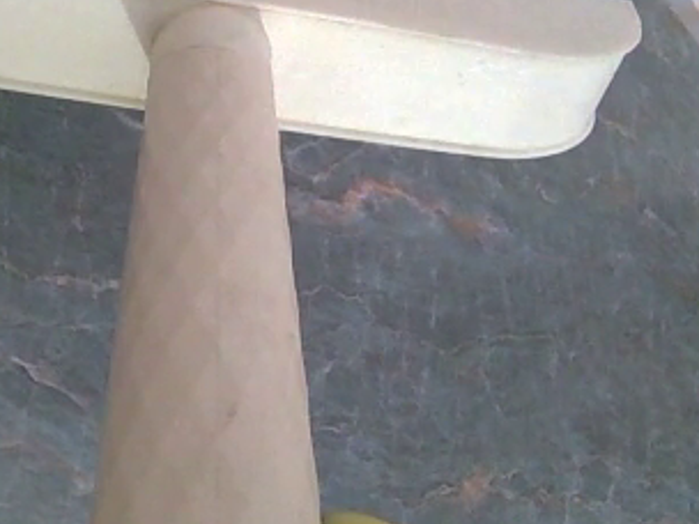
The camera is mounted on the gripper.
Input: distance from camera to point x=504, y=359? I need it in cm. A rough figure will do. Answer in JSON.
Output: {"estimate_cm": 37}
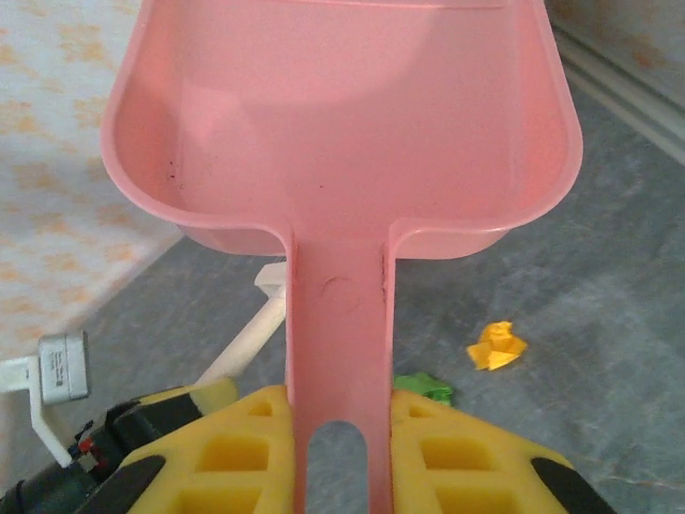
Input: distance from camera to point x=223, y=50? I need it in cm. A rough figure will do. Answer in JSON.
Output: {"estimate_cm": 15}
